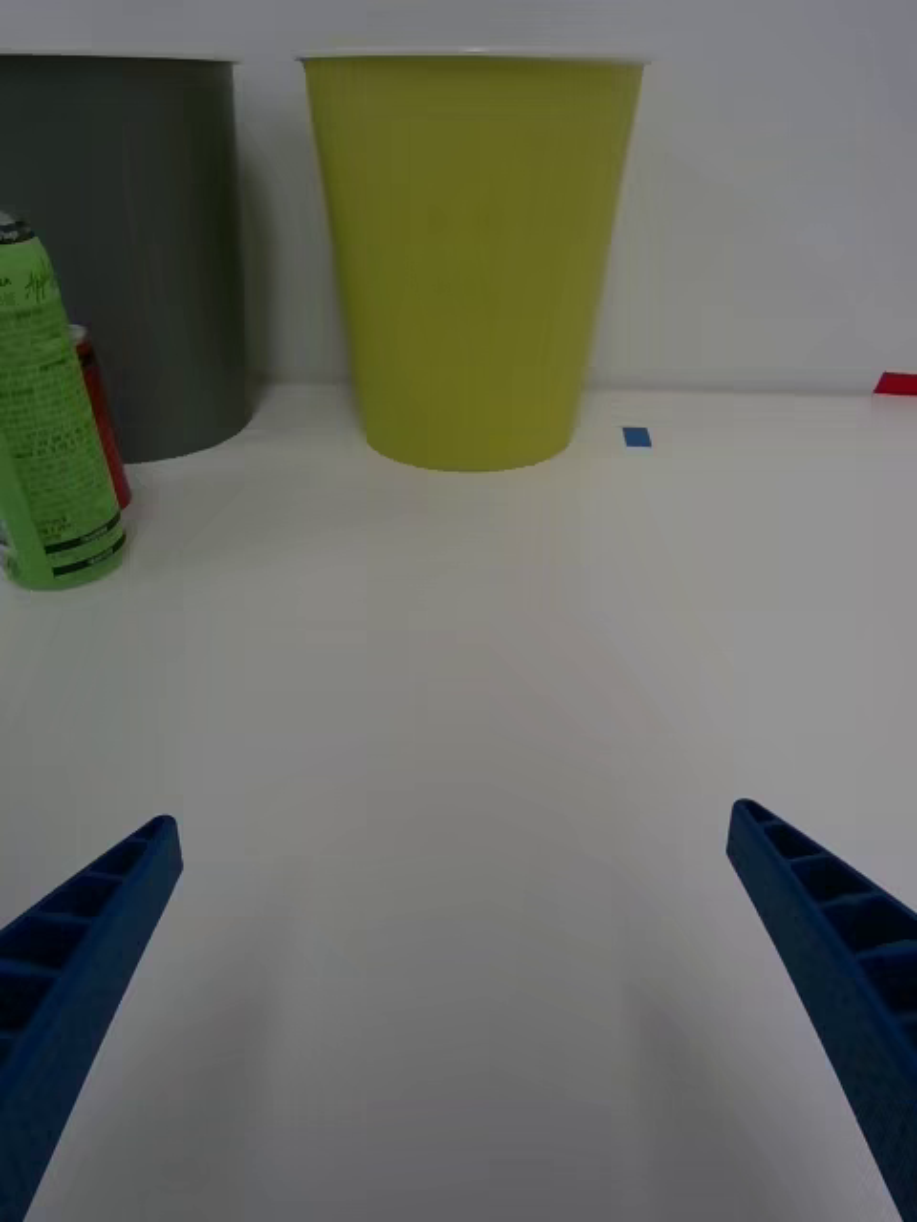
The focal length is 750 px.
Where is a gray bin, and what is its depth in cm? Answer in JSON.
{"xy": [134, 197], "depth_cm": 42.4}
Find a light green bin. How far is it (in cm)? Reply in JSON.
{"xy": [472, 235], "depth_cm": 41.6}
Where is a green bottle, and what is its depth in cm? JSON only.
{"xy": [58, 506], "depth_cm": 36.2}
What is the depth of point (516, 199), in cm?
40.6
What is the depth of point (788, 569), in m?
0.412
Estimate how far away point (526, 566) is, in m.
0.414
